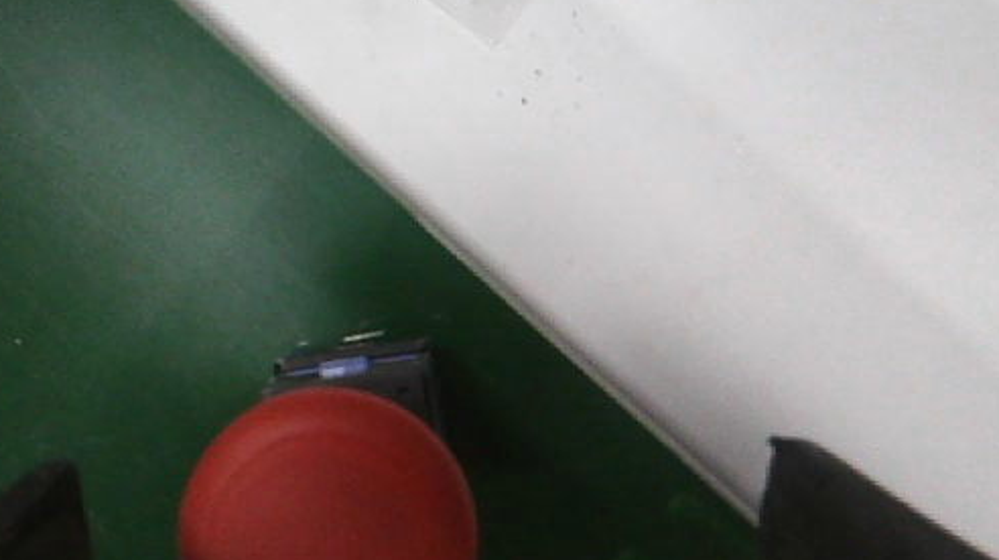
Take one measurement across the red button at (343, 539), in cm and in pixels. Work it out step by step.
Physical span ~ 3.7 cm
Edge pixels: (181, 539), (476, 539)
Apparent span = 476 - 181 = 295 px
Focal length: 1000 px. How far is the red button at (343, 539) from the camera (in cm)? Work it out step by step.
Depth = focal length * physical span / apparent span = 1000 * 3.7 / 295 = 12.5 cm
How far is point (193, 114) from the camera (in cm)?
19.9
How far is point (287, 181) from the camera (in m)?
0.198
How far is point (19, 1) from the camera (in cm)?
20.0
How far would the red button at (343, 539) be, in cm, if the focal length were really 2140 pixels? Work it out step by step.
Depth = focal length * physical span / apparent span = 2140 * 3.7 / 295 = 26.8 cm
